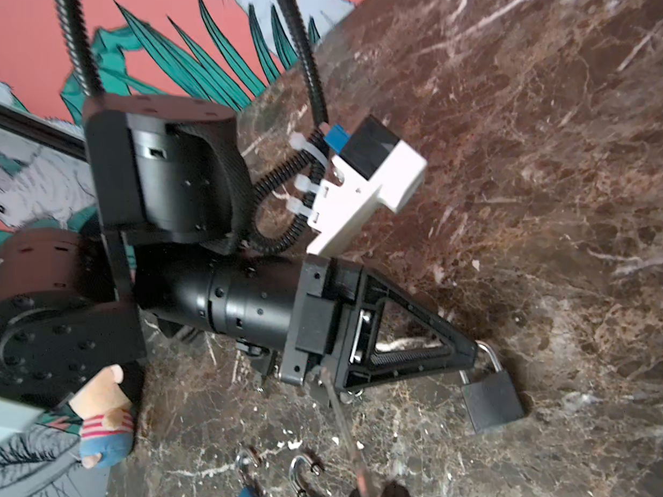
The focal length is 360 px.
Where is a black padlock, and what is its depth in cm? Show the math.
Pixel: (492, 396)
Opposite edges: (463, 393), (509, 375)
Size in the image = √((509 - 463)² + (393 - 375)²) = 49 px
Real size ≈ 3.0 cm
Depth = focal length × real size / size in the image = 360 × 3.0 / 49 = 22.0 cm
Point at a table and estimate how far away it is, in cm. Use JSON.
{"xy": [644, 189], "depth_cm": 19.7}
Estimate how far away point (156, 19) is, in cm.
49.9
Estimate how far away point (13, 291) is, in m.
0.159
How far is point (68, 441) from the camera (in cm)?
68.1
